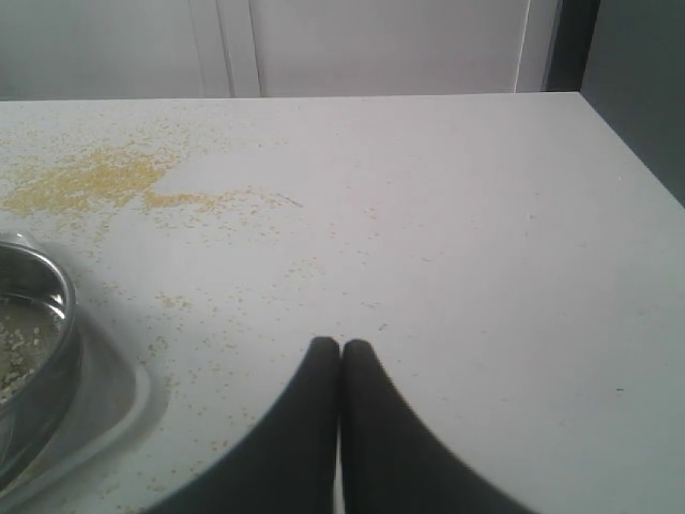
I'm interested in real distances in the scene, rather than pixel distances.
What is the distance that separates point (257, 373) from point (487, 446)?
0.140 meters

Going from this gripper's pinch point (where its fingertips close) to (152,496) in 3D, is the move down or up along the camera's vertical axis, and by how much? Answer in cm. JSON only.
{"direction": "down", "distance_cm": 9.9}

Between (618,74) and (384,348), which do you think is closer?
(384,348)

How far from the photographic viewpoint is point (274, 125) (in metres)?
0.630

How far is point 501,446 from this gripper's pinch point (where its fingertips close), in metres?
0.198

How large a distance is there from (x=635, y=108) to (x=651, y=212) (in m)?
0.147

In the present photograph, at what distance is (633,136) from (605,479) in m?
0.391

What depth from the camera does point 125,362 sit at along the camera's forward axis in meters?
0.337

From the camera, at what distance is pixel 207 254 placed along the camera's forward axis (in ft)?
1.406

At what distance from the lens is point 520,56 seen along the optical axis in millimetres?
871

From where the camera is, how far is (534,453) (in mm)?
276

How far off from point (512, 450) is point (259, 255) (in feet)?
0.766

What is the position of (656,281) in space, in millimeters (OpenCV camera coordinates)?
(224, 33, 379)

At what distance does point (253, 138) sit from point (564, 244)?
0.355m

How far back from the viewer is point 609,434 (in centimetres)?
28.3

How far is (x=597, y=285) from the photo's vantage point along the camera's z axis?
0.377 m

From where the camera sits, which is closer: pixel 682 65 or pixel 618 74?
pixel 682 65

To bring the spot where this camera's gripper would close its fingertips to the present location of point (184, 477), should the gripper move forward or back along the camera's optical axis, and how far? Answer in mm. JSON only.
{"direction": "forward", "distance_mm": 155}

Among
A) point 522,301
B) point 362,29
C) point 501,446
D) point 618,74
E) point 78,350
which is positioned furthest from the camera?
point 362,29

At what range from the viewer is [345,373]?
0.322ft

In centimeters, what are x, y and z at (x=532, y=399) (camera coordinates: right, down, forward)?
(10.9, 9.4, 30.2)

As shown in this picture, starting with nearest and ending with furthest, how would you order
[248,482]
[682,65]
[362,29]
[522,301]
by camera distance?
[248,482], [522,301], [682,65], [362,29]

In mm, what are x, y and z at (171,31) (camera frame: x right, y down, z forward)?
(-270, -324, 849)

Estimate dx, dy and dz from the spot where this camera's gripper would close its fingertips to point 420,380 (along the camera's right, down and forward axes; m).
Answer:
(0.048, 0.056, 0.197)

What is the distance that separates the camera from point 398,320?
35.8 cm

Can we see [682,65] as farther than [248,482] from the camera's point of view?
Yes

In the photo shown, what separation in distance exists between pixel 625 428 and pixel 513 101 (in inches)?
18.22
